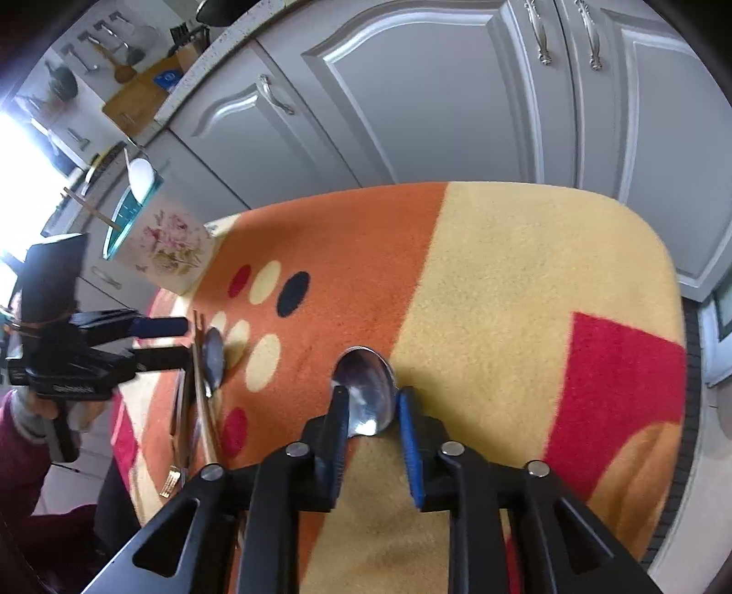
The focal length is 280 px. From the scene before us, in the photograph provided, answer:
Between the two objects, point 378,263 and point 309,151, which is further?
point 309,151

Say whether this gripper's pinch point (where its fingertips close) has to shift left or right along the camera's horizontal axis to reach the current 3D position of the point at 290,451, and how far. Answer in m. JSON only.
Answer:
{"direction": "left", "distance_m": 0.024}

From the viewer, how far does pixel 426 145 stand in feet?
1.345

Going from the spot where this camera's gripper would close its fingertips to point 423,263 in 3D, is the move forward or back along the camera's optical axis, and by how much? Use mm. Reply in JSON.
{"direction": "forward", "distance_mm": 27}

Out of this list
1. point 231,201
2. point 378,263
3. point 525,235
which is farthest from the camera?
point 231,201

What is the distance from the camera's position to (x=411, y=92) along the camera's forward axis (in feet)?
1.040

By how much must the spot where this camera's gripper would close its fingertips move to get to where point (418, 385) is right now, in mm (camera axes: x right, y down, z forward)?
(22, -8, -2)

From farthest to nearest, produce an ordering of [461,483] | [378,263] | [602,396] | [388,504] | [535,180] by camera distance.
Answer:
[535,180] → [378,263] → [388,504] → [602,396] → [461,483]

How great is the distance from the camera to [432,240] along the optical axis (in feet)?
0.526

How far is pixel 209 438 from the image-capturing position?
0.165m

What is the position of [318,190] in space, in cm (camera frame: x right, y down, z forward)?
(-12.4, -33.1, 63.7)

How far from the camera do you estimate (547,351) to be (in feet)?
0.348

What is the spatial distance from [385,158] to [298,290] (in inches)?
16.36

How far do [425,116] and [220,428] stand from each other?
0.486 metres

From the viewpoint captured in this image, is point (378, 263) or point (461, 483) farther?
point (378, 263)

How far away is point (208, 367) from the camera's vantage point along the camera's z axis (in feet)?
0.627

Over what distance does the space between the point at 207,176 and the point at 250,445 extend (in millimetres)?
839

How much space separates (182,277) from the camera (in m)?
0.277

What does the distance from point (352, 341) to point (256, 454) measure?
3.61 inches

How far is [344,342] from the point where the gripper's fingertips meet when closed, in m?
0.041

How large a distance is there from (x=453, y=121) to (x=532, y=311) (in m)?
0.389

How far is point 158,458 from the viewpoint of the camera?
19.5 centimetres

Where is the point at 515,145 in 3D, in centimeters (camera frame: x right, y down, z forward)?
(23.1, -28.1, 33.2)

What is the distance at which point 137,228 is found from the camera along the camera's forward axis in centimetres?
20.4

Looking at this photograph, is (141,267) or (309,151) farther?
(309,151)

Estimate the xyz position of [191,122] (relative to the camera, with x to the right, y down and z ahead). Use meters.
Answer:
(-0.449, -0.514, 0.472)

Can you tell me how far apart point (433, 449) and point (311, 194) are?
0.709 metres
